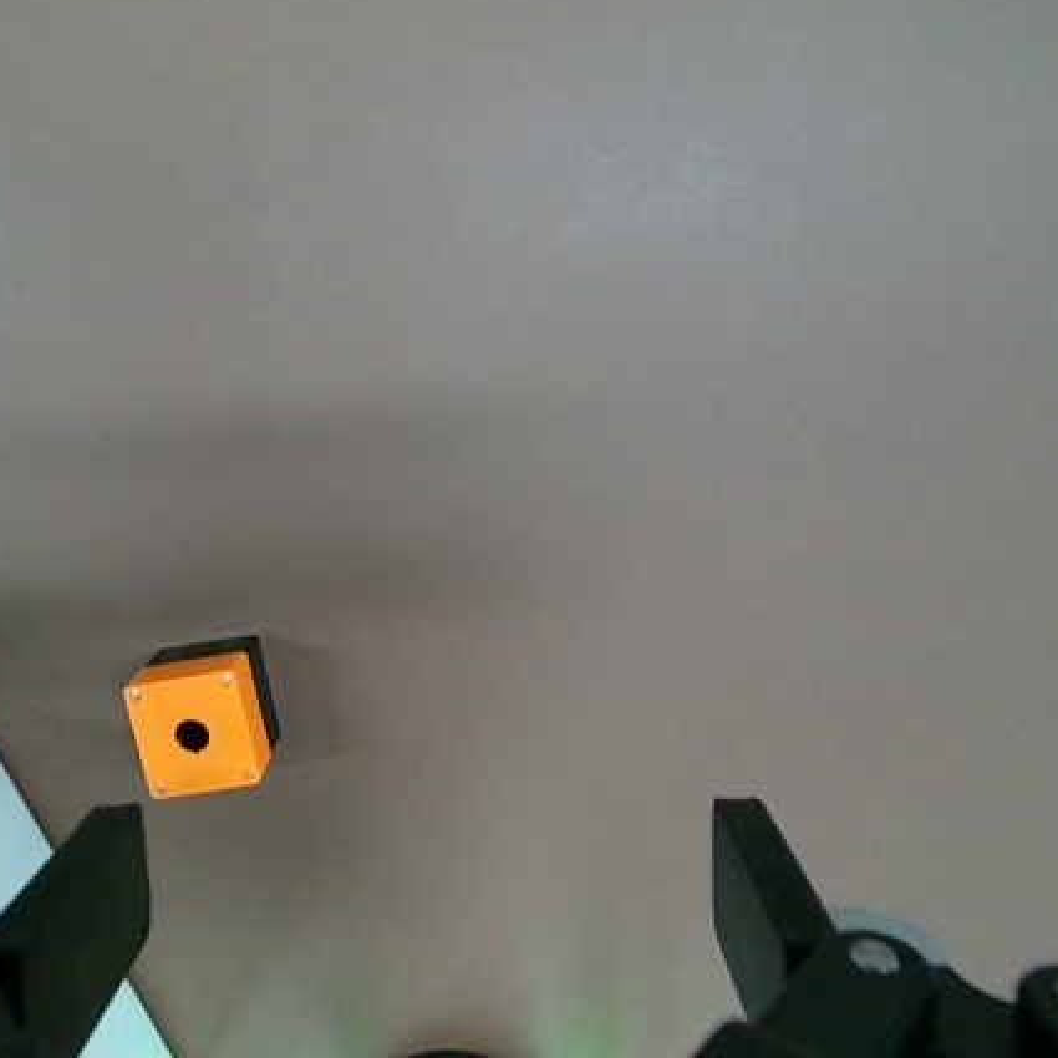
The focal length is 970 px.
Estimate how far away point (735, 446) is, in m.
0.62
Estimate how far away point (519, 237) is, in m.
0.60
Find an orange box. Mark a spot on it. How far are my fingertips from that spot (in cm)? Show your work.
Where the fingertips would meet: at (430, 815), depth ≈ 16.4 cm
Orange box: at (202, 715), depth ≈ 59.6 cm
Ahead = object depth - fingertip depth = 59.6 - 16.4 = 43.2 cm
Right of the fingertips ≈ -16.9 cm
Down from the fingertips ≈ 9.6 cm
Distance = sqrt(ahead^2 + right^2 + down^2) = sqrt(43.2^2 + (-16.9)^2 + 9.6^2) = 47.4 cm
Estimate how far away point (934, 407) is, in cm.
61.7
